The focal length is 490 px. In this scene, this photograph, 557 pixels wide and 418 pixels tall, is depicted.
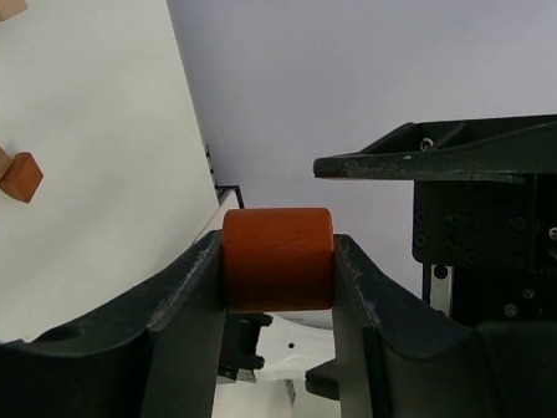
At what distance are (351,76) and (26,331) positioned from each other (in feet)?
1.604

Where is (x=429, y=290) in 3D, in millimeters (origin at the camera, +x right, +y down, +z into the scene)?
(64, 34, 205)

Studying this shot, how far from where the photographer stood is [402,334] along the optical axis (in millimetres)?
73

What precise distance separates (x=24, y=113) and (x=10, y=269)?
0.132m

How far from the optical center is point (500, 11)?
56.3 cm

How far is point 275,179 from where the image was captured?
0.795 m

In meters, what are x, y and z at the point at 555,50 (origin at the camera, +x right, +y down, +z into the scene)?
(0.338, -0.194, 0.567)

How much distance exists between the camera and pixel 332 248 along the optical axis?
12.6cm

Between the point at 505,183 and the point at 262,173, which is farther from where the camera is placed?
the point at 262,173

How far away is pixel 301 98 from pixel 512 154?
575 millimetres

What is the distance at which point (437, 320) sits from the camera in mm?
81

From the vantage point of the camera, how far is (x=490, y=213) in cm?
18.4

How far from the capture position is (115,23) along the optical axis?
0.528m

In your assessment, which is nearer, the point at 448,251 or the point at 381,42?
the point at 448,251

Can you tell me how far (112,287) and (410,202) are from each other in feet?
1.472

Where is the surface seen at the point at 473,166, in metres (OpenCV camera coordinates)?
(0.060, -0.013, 0.147)

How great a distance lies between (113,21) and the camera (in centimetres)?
52.6

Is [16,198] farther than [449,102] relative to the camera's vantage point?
No

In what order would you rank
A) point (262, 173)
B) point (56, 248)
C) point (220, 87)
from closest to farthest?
point (56, 248) → point (220, 87) → point (262, 173)

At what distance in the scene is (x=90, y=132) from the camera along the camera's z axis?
49.7 centimetres

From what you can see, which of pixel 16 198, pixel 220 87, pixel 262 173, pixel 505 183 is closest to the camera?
pixel 505 183

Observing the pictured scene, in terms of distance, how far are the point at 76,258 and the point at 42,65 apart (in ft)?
0.603

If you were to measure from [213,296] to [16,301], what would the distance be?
0.369 metres
